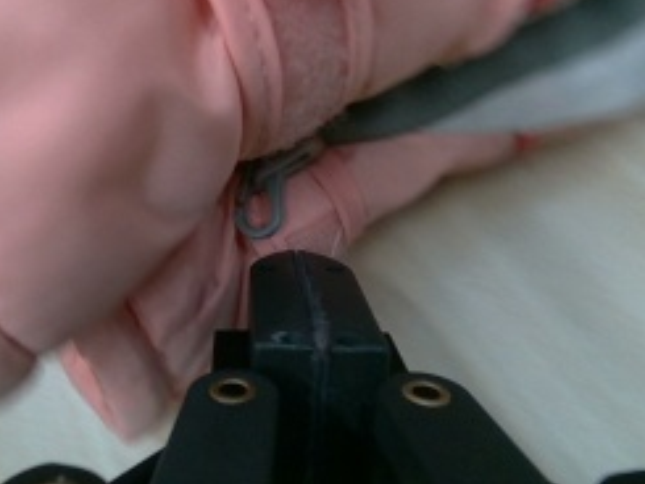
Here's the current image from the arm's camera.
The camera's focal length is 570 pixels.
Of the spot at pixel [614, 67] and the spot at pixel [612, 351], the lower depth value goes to the spot at pixel [612, 351].
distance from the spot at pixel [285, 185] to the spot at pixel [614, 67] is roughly 3.4 in
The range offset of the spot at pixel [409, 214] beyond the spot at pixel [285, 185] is 1.1 in.
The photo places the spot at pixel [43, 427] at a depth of 4.7 in.
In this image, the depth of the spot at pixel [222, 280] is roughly 3.9 in.
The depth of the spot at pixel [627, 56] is 5.6 in.
